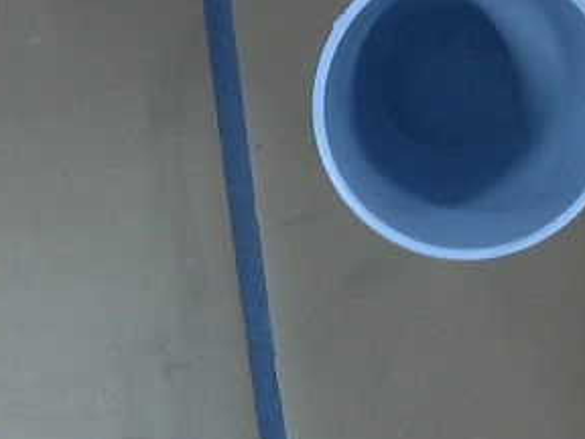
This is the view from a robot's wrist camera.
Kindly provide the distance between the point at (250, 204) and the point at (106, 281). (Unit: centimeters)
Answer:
5.9
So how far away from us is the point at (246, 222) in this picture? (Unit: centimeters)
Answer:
34.4
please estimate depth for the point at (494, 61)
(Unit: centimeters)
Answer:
32.3
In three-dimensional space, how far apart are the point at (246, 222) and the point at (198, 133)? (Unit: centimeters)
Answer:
3.6
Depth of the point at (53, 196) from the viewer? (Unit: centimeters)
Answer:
34.8
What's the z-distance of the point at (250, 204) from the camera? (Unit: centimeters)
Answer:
34.2
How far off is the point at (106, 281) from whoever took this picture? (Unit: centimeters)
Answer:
35.2
